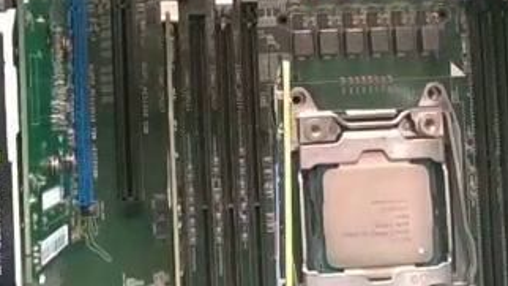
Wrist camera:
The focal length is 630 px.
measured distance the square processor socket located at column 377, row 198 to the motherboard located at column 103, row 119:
11.2 cm
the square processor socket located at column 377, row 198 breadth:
4.4 cm
